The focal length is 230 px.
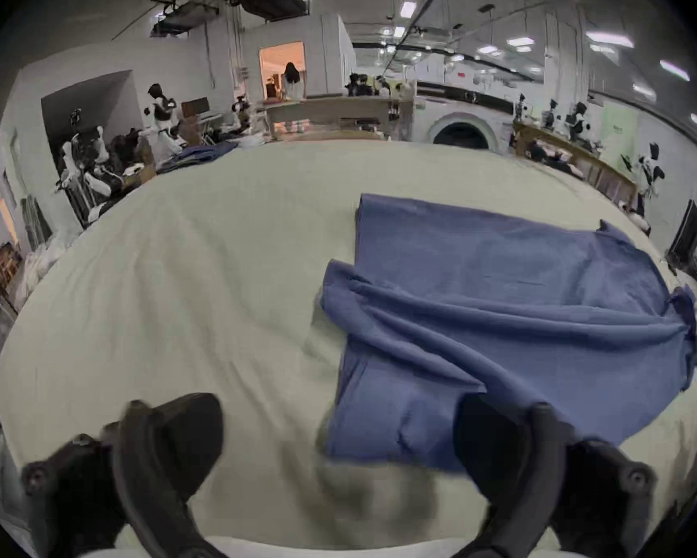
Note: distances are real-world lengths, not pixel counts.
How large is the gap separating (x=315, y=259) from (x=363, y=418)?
15.5 centimetres

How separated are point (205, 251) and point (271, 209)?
115 millimetres

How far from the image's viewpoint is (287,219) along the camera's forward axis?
0.947 feet

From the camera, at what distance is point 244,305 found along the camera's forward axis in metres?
0.185

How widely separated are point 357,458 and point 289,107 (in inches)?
57.93

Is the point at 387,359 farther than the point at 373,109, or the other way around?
the point at 373,109

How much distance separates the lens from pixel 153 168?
1933mm

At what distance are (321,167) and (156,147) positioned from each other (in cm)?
461.9

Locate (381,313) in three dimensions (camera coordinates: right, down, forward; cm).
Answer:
(2.4, 2.5, 16.5)

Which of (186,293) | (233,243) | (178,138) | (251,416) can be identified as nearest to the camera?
(251,416)

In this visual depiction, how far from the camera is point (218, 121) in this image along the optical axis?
10.223 feet

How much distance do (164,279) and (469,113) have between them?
55.52 inches

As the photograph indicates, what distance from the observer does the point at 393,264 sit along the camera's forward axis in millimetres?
215

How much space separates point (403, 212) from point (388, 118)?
1331mm

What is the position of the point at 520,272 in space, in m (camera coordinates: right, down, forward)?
(0.166, -0.008, 0.185)

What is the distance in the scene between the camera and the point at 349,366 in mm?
145

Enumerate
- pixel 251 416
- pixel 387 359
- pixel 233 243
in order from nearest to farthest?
1. pixel 251 416
2. pixel 387 359
3. pixel 233 243

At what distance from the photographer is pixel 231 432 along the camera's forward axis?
0.361ft

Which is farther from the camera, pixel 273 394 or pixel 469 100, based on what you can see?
pixel 469 100

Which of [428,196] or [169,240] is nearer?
[169,240]

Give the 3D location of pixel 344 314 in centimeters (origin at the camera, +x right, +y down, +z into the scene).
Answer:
(-0.3, 2.5, 16.4)

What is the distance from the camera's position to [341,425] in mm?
114

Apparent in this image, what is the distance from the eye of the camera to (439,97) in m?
0.890
